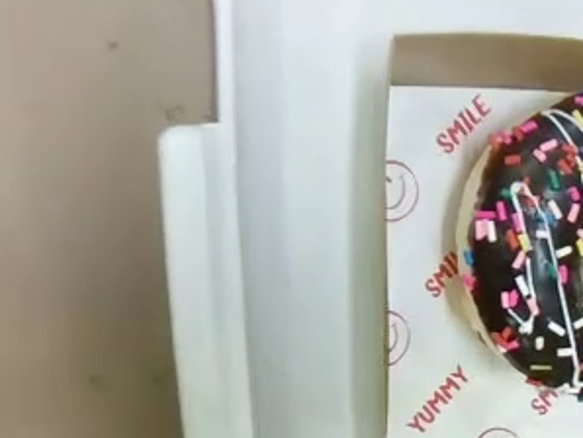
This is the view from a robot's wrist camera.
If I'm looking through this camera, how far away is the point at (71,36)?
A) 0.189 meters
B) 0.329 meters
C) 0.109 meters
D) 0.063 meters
A
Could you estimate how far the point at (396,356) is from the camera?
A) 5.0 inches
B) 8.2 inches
B
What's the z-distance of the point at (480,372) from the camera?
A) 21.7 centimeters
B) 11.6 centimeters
A
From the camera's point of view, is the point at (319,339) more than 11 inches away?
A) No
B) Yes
A
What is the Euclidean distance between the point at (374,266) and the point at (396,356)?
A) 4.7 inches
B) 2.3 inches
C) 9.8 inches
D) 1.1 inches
D
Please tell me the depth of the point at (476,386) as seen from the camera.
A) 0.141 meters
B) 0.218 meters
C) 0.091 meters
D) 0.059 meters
B
